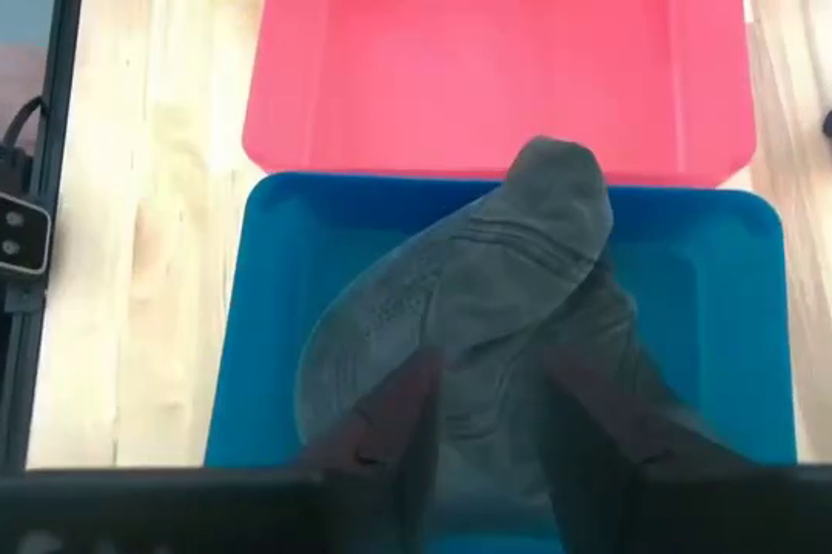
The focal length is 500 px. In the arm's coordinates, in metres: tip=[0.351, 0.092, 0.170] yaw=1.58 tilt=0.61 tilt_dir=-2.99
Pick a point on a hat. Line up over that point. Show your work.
Hat: pixel (461, 308)
Going straight down, the gripper lands at: (489, 370)
Offset right in the picture ≈ -0.007 m
Offset up in the picture ≈ 0.017 m
Picture right, in the arm's axes = (cos(yaw), sin(yaw)) = (cos(1.58), sin(1.58)) = (-0.009, 1.000)
Picture up, in the arm's axes = (-sin(yaw), cos(yaw)) = (-1.000, -0.009)
Move = offset right × picture right + offset up × picture up = -0.007 × (-0.009, 1.000) + 0.017 × (-1.000, -0.009) = (-0.017, -0.007) m
Target = tip + move = (0.351, 0.092) + (-0.017, -0.007) = (0.334, 0.085) m
Length of the move = √((-0.017)² + (-0.007)²) = 0.018 m
Lined up already (within 0.02 m)? 0.018 < 0.02, so yes
